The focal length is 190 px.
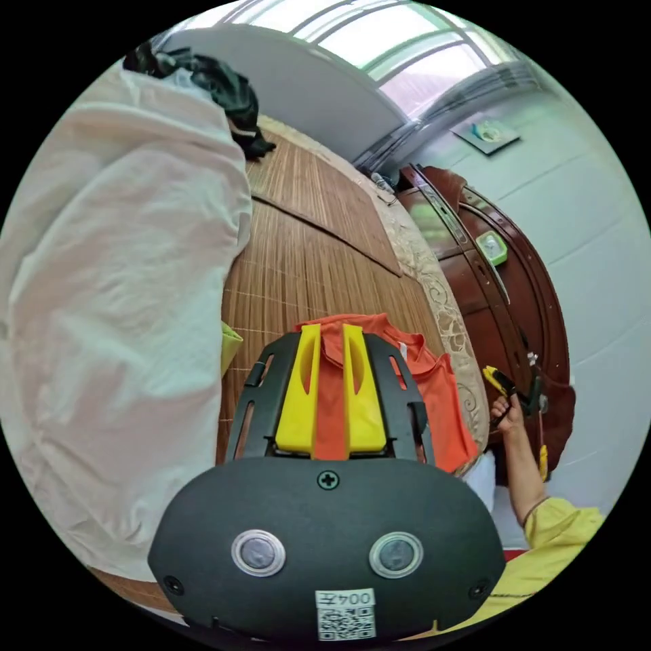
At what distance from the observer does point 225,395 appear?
200mm

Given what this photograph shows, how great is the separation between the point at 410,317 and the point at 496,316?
55.6 cm

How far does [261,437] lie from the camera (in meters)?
0.061

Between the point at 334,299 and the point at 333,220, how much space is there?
283 millimetres

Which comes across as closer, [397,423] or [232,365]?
[397,423]

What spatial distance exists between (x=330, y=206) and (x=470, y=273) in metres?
0.809

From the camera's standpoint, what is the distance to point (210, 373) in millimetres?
163

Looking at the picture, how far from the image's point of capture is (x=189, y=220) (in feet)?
0.493

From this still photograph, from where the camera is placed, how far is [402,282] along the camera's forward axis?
2.177ft

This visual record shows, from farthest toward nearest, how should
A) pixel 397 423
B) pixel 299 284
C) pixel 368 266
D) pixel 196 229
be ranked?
pixel 368 266
pixel 299 284
pixel 196 229
pixel 397 423

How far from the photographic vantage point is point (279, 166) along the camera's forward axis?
1.473 ft

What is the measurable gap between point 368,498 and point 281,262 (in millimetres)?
348

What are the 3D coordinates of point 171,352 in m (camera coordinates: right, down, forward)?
(-0.135, 0.019, 0.133)

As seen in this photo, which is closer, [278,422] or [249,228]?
[278,422]

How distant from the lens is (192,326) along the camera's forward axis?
0.162 m

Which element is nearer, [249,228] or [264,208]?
[249,228]

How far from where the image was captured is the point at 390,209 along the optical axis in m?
1.035

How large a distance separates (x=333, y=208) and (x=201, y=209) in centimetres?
48.9

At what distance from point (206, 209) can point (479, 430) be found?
104.5cm

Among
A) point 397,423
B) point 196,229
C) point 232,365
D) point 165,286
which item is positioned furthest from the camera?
point 232,365

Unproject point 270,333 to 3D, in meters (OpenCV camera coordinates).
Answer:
(-0.081, 0.003, 0.270)

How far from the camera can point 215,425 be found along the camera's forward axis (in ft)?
0.526

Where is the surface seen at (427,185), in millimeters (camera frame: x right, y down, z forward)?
(759, -1101, 1075)
